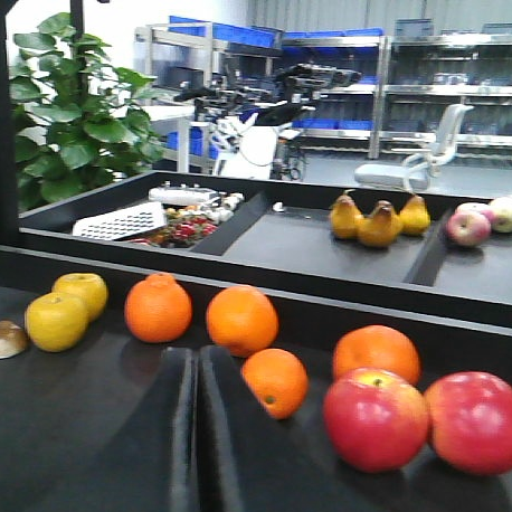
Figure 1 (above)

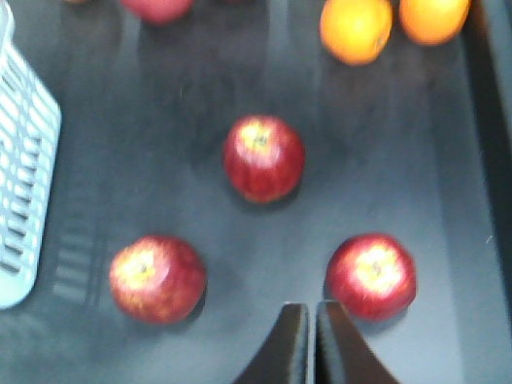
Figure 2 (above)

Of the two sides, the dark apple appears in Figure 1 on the right.
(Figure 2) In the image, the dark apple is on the left.
